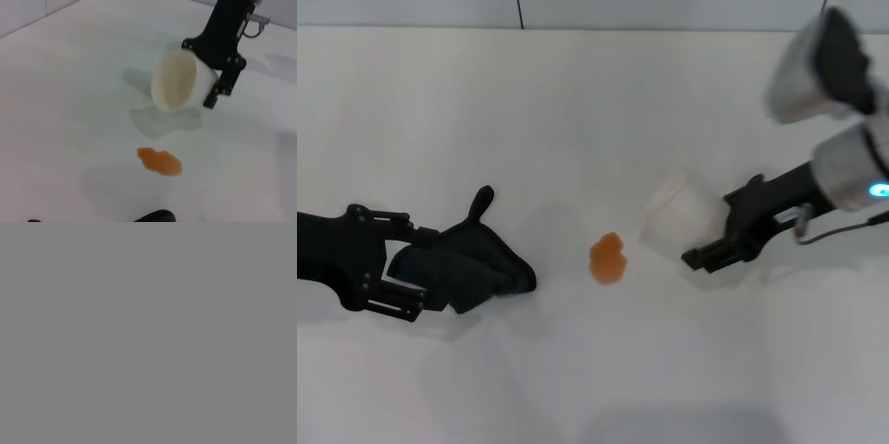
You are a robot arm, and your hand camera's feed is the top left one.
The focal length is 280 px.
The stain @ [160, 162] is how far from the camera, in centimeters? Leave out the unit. 35.3
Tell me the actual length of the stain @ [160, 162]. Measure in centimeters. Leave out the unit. 5.7
